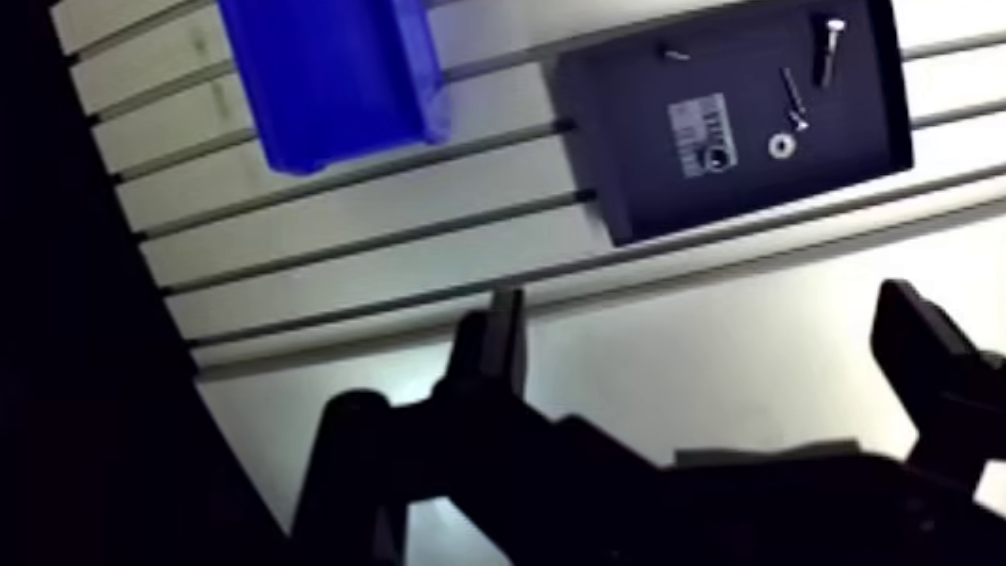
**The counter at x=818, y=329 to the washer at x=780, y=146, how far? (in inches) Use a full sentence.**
The distance of the counter from the washer is about 5.8 in.

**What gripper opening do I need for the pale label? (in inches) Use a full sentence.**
A grasp on the pale label requires a jaw opening of about 1.5 in.

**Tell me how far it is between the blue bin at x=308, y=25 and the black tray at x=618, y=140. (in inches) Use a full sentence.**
Measured in 3D, the distance from the blue bin to the black tray is 8.4 in.

